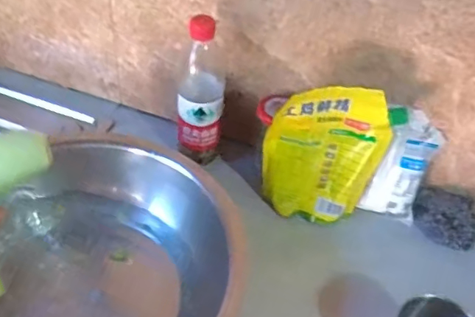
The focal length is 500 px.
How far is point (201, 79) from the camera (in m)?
0.643
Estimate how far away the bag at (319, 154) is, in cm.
62.2
